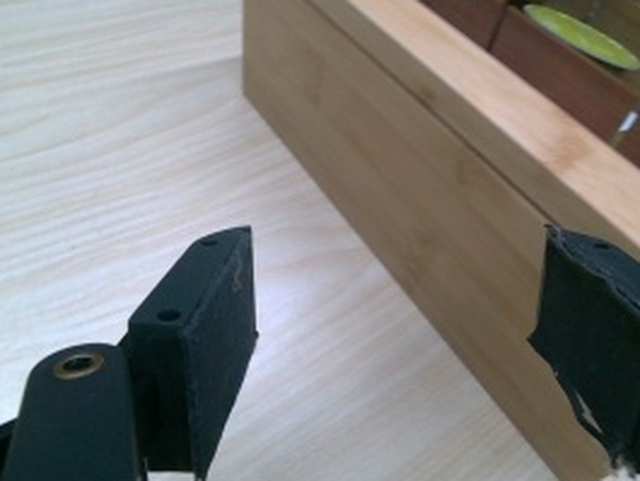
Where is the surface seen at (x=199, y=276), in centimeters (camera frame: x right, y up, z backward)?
(-1.9, -0.6, -8.4)

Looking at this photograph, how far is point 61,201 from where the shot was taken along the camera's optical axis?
0.216 metres

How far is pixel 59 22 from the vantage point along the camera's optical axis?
0.300 meters

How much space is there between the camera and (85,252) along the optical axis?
20.2cm

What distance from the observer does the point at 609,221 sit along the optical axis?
0.116 m

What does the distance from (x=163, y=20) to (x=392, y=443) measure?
10.63 inches

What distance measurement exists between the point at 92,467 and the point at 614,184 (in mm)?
124

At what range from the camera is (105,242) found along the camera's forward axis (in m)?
0.205

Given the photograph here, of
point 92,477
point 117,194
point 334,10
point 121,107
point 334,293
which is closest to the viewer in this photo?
point 92,477

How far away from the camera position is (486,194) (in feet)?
0.484

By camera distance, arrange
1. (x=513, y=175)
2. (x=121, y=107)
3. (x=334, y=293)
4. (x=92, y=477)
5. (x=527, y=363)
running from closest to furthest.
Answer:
(x=92, y=477), (x=513, y=175), (x=527, y=363), (x=334, y=293), (x=121, y=107)

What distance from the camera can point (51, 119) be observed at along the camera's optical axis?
0.247m

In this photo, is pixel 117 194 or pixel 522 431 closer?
pixel 522 431

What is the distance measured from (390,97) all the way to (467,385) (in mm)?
102

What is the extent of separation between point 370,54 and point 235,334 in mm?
116

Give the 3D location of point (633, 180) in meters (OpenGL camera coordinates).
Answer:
(0.079, 0.015, -0.126)

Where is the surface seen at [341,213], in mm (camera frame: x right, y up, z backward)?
(10, 11, -227)

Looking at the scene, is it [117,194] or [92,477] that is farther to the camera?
[117,194]

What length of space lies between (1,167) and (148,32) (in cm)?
12.3

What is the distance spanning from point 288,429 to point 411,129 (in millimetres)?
103

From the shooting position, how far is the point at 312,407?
171 millimetres

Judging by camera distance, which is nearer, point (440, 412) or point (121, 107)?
point (440, 412)

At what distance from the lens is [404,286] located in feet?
0.667
